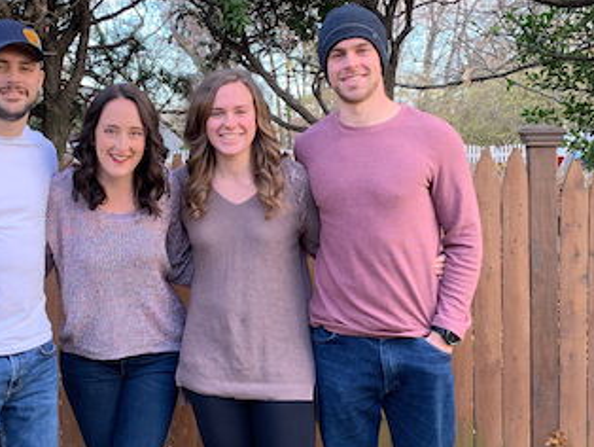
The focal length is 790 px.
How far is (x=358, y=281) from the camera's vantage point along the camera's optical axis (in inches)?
102

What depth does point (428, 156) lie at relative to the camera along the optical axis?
8.51ft

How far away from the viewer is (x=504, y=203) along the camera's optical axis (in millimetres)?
3398

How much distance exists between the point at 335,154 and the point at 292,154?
29 cm

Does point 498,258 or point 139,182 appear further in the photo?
point 498,258

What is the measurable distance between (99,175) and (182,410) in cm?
125

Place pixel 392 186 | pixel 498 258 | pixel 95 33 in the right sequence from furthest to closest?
1. pixel 95 33
2. pixel 498 258
3. pixel 392 186

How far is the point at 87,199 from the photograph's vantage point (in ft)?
8.59

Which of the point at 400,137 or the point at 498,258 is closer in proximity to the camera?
the point at 400,137

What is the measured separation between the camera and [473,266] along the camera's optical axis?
2.67 meters

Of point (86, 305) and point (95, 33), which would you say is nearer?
point (86, 305)

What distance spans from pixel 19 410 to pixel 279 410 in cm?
85

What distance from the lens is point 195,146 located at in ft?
8.72

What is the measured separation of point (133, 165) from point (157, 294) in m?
0.45

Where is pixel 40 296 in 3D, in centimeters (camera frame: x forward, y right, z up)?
(258, -86, -24)

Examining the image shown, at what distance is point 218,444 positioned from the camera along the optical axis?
8.53 ft

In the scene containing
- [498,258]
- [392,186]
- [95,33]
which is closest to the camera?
[392,186]

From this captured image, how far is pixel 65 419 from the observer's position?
3352 millimetres

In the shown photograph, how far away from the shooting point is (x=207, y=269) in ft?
8.59

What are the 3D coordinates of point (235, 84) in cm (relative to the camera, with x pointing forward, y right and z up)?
(258, -20, 46)

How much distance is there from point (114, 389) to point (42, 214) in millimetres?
646

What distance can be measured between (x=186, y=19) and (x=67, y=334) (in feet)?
13.2

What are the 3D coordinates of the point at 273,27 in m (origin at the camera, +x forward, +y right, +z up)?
(5.75, -0.18, 1.42)
